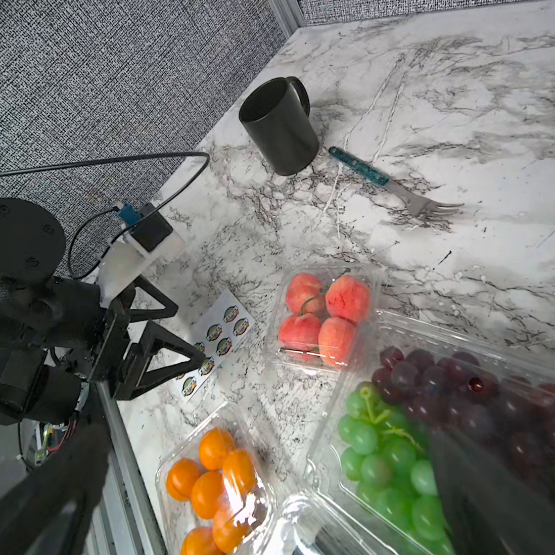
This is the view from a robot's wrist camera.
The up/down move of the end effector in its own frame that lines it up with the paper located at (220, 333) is 0.18 meters down.
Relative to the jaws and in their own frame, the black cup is 0.00 meters to the right, 0.05 meters up and 0.40 meters forward.
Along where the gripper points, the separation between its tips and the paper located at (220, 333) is 0.28 meters.
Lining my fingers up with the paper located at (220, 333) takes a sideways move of 0.07 meters to the left.
